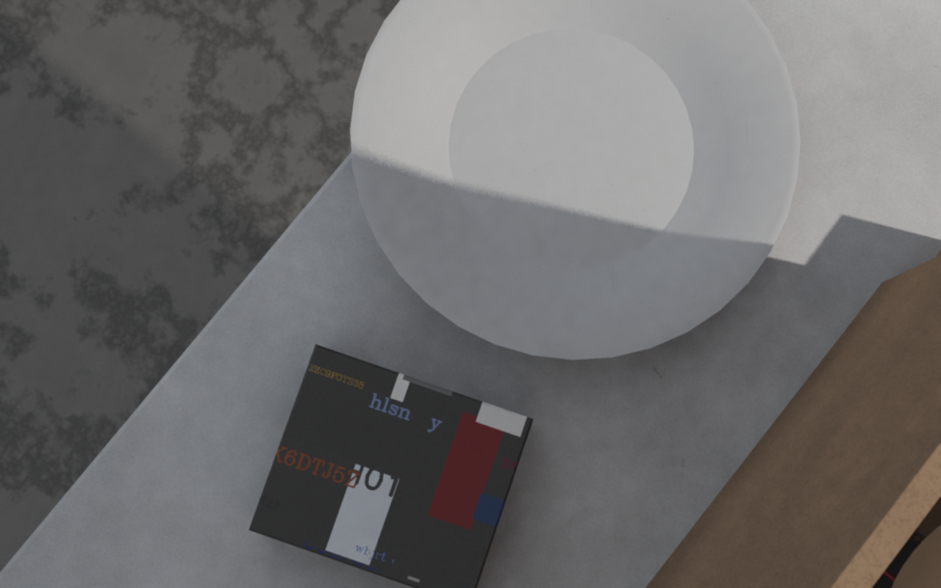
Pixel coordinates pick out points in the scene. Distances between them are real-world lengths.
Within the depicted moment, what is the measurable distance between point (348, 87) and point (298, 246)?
0.797m

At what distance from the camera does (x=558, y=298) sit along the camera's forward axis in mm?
540

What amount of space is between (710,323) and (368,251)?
0.441 feet

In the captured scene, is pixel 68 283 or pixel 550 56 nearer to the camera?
pixel 550 56

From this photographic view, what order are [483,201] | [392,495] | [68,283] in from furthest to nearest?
[68,283], [483,201], [392,495]

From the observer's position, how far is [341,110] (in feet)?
4.349

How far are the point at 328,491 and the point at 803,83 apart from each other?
243 millimetres

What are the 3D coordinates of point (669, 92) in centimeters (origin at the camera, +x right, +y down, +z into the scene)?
(7.7, -7.9, 55.8)

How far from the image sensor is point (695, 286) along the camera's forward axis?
21.05 inches

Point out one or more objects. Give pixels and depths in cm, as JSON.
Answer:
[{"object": "plate", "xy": [575, 164], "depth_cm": 55.4}]

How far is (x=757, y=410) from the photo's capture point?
54.6 cm

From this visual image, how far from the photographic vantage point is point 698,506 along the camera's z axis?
54.1cm

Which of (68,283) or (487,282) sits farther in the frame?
(68,283)

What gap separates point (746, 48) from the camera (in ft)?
1.790

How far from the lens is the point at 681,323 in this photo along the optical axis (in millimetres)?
527

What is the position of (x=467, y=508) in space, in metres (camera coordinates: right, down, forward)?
(-0.001, 0.076, 0.512)

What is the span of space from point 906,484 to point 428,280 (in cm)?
23.9

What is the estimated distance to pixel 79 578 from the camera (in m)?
0.534
